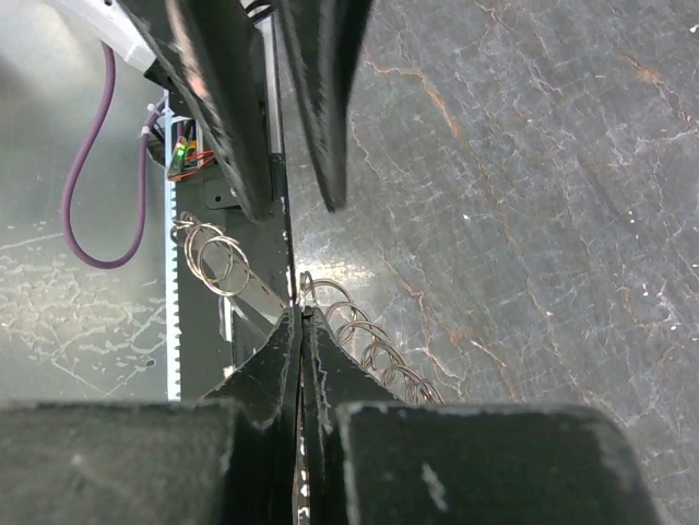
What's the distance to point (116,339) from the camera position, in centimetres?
44.7 cm or so.

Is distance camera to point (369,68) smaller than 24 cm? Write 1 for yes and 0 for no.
0

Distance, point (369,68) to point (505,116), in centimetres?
My estimate is 14.0 cm.

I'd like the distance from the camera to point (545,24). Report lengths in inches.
Around 18.1 in.

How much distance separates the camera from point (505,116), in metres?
Somewhere near 0.445 m.

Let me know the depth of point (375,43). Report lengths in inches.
Point (375,43) sits about 19.0 in away.

